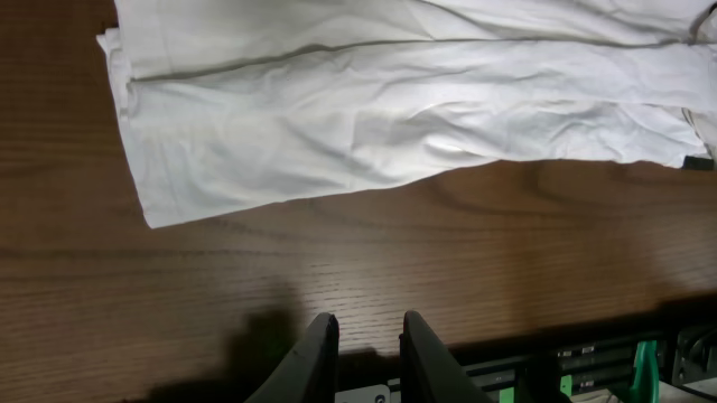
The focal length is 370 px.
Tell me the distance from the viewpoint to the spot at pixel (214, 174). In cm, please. Roughly 26.8 cm
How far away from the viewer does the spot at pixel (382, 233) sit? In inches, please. Roughly 12.2 in
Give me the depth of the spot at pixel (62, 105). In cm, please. Roughly 24.8 cm
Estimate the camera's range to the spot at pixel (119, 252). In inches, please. Roughly 10.8 in
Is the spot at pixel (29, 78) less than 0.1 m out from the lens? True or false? False
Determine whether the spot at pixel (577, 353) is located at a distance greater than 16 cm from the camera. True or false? True
